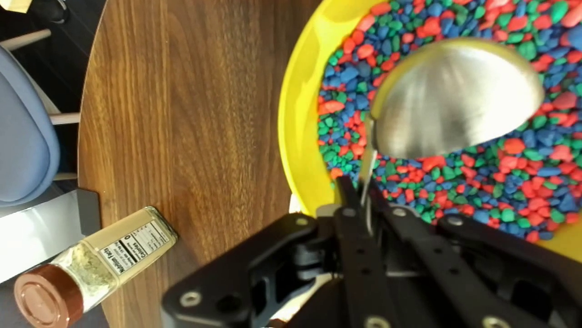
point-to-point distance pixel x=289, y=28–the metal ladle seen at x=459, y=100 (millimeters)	140
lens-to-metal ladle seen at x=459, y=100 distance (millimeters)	121
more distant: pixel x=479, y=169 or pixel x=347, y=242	pixel x=479, y=169
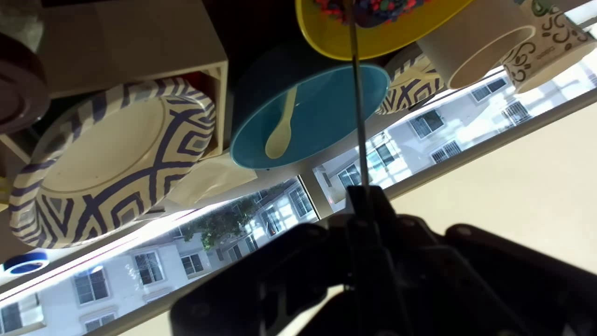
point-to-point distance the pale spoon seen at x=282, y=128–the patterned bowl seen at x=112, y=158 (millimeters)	173
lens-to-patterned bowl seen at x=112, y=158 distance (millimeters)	276
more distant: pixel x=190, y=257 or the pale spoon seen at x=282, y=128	pixel x=190, y=257
